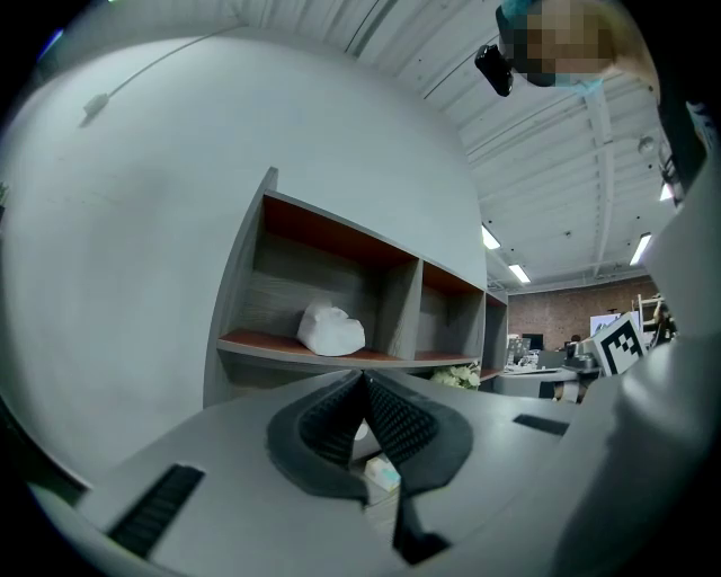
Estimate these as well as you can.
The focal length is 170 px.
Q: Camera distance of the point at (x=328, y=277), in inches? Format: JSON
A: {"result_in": 14.6}
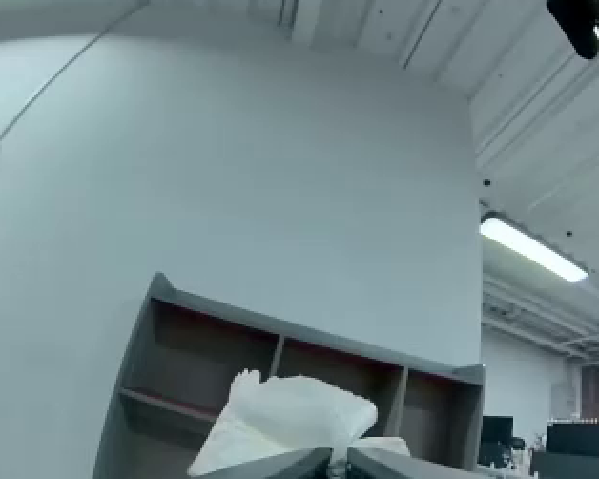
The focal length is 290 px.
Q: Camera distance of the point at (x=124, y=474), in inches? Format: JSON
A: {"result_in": 18.9}
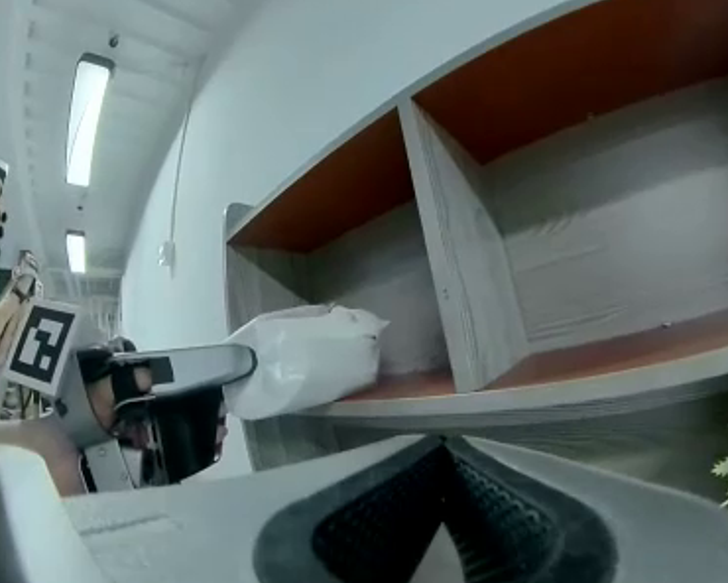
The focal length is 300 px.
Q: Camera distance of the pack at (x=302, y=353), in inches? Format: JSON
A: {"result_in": 9.0}
